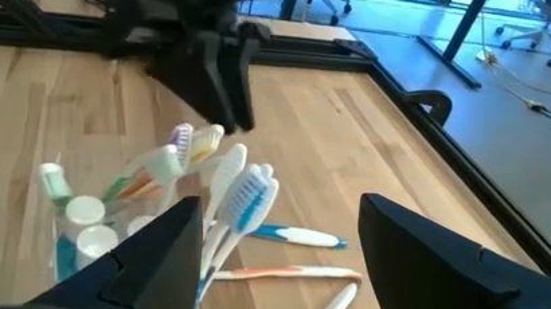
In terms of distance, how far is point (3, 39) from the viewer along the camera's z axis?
1.705 feet

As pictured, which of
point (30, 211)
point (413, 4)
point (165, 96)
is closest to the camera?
point (30, 211)

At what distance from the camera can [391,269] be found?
0.091 m

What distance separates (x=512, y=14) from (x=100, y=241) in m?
4.712

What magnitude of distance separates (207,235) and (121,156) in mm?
257

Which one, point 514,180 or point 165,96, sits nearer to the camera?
point 165,96

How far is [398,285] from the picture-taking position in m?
0.088

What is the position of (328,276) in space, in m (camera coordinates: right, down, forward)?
(0.045, 0.105, 0.385)

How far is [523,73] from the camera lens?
359.5 centimetres

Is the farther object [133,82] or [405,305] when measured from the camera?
[133,82]

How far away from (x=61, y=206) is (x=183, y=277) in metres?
0.206

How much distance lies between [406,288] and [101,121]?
0.441m

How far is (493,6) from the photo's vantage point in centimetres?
410.7

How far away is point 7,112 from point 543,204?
235.4cm

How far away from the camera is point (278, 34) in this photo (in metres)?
0.757

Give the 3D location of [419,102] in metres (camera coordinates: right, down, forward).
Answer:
(0.215, -0.078, 0.662)

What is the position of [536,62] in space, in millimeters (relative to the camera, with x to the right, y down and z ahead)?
(2267, -806, 3883)

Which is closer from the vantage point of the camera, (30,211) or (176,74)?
(176,74)

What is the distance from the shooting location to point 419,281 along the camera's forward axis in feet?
0.262

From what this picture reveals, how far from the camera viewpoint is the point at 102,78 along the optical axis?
524 millimetres

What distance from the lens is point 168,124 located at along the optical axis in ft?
1.617

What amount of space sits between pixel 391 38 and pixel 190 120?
3266mm

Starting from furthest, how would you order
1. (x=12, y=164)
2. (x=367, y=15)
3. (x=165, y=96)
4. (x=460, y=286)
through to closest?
(x=367, y=15) > (x=165, y=96) > (x=12, y=164) > (x=460, y=286)
